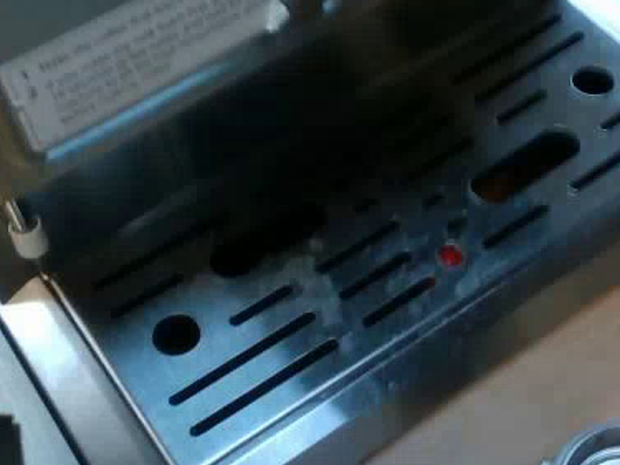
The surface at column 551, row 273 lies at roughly 41.0 cm from the camera.
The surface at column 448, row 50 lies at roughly 47.8 cm from the camera.
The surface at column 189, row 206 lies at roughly 43.6 cm from the camera.
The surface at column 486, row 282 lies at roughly 40.5 cm from the camera.
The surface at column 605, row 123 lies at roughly 44.7 cm from the camera.
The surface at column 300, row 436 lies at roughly 37.4 cm from the camera.
